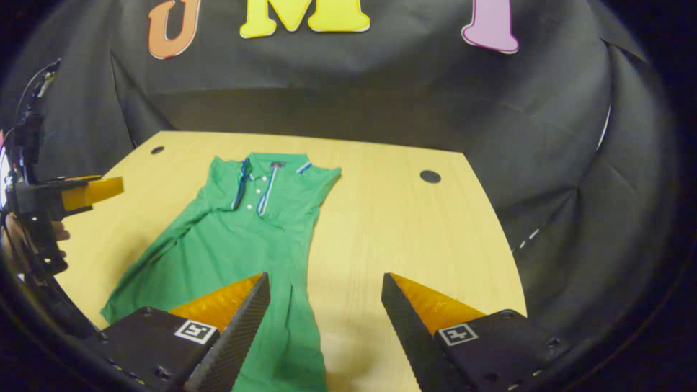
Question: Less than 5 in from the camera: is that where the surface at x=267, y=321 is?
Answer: No

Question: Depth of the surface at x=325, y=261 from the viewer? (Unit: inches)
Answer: 13.7 in

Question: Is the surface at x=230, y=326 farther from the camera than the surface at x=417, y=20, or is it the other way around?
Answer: The surface at x=417, y=20

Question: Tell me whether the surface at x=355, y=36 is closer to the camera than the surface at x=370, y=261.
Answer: No

